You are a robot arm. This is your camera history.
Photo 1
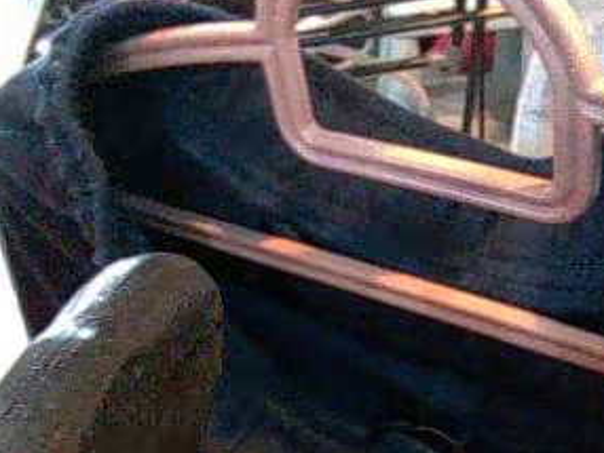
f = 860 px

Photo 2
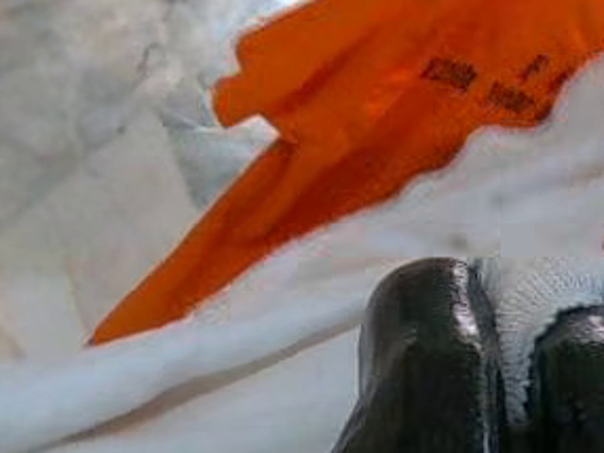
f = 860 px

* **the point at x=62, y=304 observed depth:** 100.0cm
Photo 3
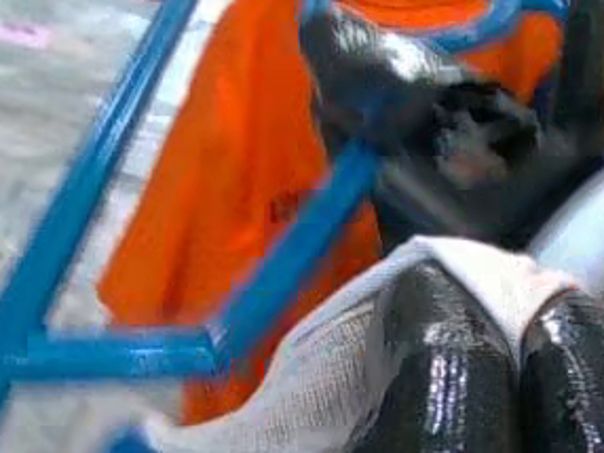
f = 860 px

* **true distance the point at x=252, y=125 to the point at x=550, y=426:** 56.8cm
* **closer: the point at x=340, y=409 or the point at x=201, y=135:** The point at x=340, y=409
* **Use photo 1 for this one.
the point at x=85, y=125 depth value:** 26.6cm
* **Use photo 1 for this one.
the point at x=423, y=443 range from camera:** 24.6cm
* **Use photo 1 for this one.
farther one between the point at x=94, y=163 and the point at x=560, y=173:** The point at x=94, y=163
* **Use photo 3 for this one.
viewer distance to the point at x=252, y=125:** 62.4cm
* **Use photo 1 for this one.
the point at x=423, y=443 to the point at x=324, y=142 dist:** 9.3cm
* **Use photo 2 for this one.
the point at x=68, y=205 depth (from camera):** 107.0cm
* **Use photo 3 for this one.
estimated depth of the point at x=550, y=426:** 6.5cm
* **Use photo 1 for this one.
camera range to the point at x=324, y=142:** 22.4cm
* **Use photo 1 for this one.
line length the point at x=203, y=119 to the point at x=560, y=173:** 11.0cm
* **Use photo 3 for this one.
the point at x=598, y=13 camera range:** 16.1cm
